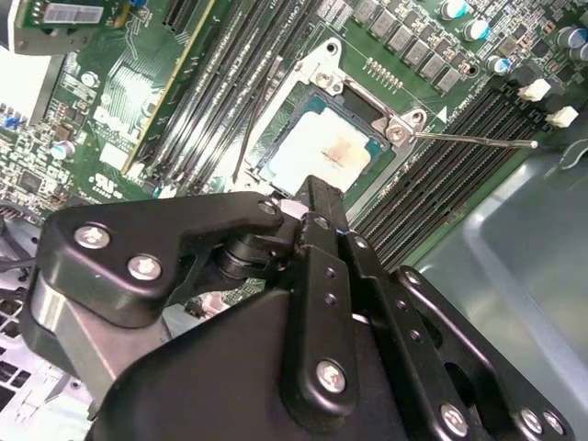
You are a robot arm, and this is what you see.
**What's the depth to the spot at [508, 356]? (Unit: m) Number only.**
0.147

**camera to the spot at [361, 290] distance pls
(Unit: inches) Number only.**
4.1

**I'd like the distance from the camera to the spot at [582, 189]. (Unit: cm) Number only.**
16.4

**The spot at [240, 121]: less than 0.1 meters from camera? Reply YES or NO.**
NO

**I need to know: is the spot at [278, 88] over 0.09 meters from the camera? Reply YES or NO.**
YES

